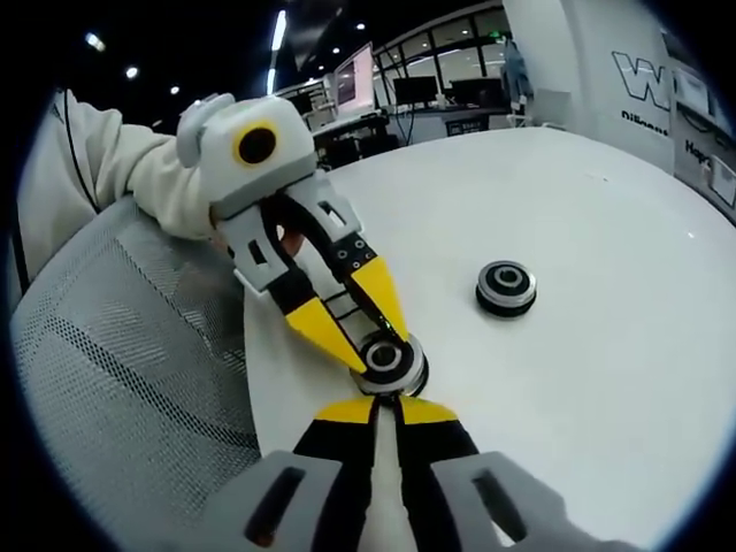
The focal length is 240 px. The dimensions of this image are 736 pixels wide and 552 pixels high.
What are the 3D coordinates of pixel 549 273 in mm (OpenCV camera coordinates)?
(138, -8, 163)

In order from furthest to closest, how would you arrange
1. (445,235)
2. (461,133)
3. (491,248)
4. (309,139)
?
(461,133) > (445,235) > (491,248) > (309,139)

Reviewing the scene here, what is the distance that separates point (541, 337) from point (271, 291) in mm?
163

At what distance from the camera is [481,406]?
0.357ft

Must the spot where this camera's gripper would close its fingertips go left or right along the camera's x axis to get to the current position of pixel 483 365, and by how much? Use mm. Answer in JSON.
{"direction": "right", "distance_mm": 57}

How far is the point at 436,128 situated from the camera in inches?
71.98

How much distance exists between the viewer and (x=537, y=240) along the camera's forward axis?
19.5cm

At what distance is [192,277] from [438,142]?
0.658 meters

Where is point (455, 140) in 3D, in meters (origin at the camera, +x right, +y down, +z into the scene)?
(0.216, -0.396, 0.574)

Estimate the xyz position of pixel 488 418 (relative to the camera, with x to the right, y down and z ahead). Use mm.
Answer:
(57, 70, 103)

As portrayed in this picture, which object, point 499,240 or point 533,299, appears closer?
point 533,299

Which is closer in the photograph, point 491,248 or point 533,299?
point 533,299

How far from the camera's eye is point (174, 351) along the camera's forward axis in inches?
5.84

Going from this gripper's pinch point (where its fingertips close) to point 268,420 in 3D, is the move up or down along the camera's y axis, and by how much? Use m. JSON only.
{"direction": "down", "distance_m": 0.027}

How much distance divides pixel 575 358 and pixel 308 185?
0.678 feet

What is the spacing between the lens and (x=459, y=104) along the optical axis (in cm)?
196.3

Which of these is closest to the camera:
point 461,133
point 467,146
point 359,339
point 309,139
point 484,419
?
point 484,419

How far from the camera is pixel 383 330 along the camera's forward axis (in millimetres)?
138

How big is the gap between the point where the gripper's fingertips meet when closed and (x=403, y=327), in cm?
3.9

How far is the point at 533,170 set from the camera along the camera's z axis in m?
0.330

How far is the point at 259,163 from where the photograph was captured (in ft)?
0.378

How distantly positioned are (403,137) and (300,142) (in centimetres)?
259.8

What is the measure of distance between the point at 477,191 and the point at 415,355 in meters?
0.263

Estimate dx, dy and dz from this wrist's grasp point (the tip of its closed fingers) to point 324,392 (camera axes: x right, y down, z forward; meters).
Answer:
(-0.037, 0.006, 0.012)

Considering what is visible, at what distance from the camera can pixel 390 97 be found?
134.91 inches

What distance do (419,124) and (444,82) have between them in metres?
2.157
